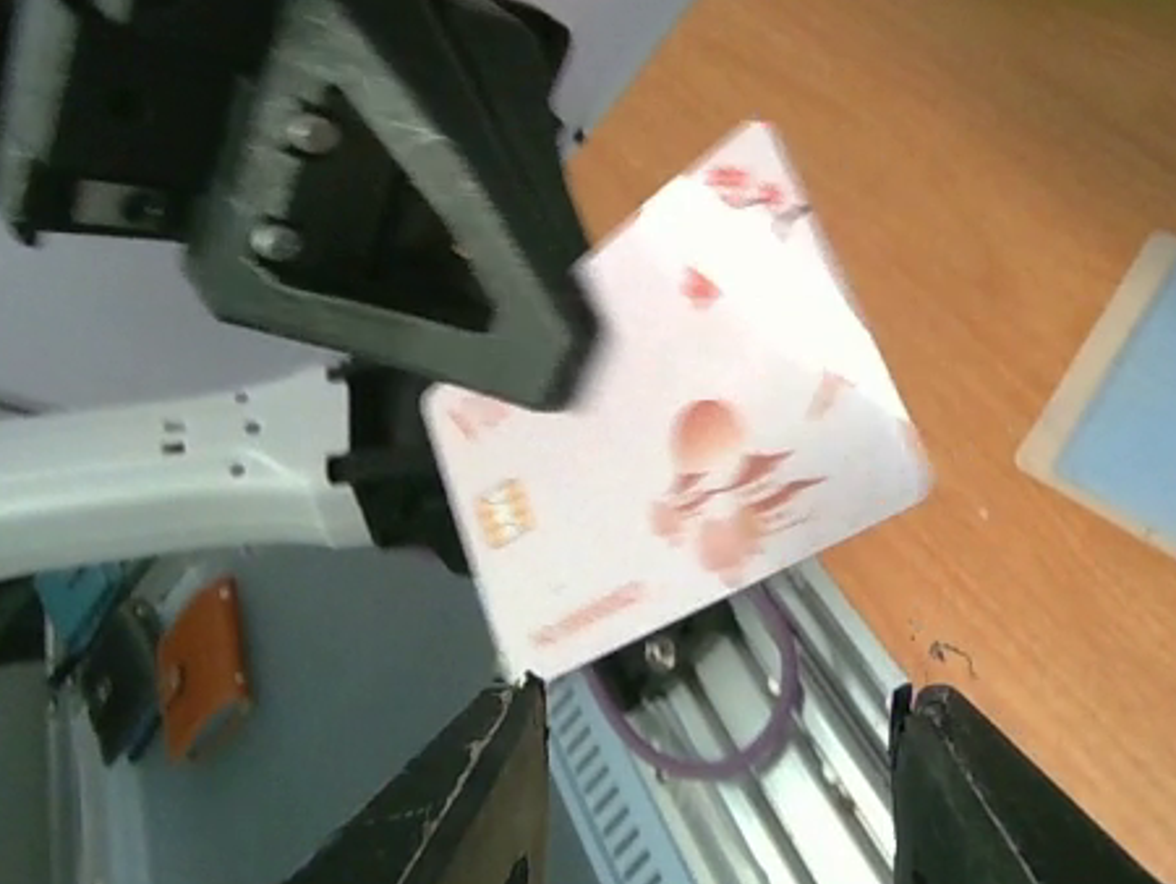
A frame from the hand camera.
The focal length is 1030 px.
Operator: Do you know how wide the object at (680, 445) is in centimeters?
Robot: 5.3
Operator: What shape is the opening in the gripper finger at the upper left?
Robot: Roughly triangular
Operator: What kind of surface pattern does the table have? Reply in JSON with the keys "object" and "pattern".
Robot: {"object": "table", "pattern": "wood grain"}
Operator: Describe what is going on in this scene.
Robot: A black robot gripper on a white arm is holding a pale card with reddish designs near the edge of a wooden table. The tips of another dark gripper are at the bottom of the view. Metal rails with a purple loop over them run beside the table, and an orange object and some darker ones are in the lower left background.
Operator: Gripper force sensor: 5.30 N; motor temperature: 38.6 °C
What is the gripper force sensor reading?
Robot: 5.30 N
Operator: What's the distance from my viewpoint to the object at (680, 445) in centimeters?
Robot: 14.2
